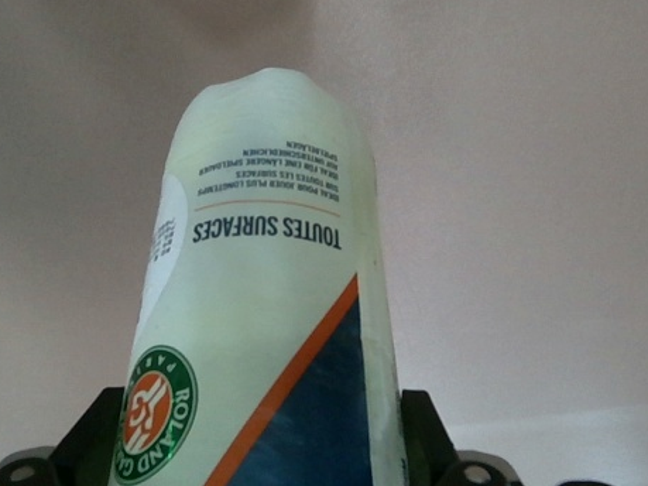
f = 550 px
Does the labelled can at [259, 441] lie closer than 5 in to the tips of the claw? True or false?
True

